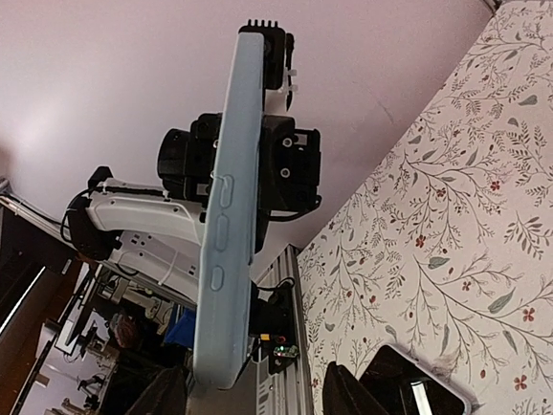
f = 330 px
Tell me the sideways distance I'd have to cover to line up with the phone. Report lengths in mm. A rough figure will do. Right by 174 mm.
Robot, how far forward along the gripper's axis is the phone from your fingertips, in mm? A rough figure will do. 77 mm.
For the phone, give the up-or-down offset from the gripper's boresight in the wrist image. Report lengths in mm. A rough figure will do. Down by 183 mm.
